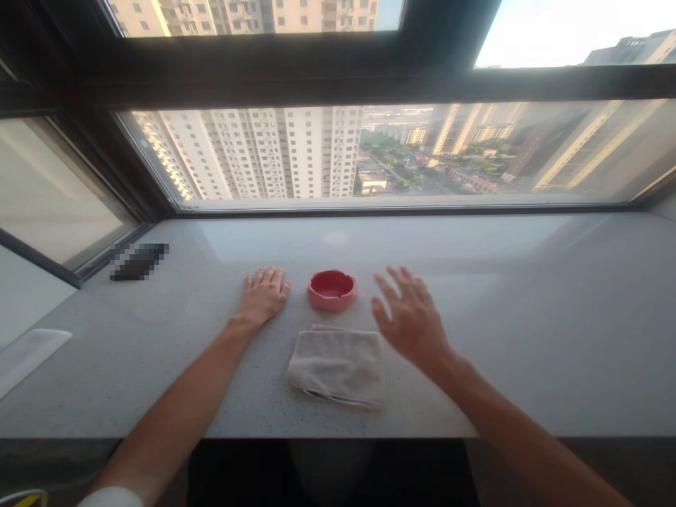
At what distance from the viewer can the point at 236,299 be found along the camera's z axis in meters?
0.467

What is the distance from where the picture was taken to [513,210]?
0.908 metres

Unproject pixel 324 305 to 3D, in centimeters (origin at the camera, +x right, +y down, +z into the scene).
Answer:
(-2.9, 13.7, 43.4)

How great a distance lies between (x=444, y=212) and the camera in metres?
0.851

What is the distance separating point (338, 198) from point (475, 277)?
2.713 feet

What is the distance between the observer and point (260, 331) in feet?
1.318

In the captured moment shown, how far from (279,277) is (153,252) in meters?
0.470

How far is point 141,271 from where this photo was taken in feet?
1.670

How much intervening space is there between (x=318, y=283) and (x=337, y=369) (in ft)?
0.672

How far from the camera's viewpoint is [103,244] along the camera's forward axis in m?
0.582

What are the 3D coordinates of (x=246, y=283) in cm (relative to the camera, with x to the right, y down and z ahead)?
(-21.8, 9.4, 49.4)

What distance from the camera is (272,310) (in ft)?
1.365

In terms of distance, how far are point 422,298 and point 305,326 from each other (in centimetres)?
22.8

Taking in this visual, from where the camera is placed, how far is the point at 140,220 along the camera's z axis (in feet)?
2.278

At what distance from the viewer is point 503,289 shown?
126.6 cm

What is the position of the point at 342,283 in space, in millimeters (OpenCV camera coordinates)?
(6, 87, 490)

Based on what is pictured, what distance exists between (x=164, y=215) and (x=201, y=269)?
40.0cm
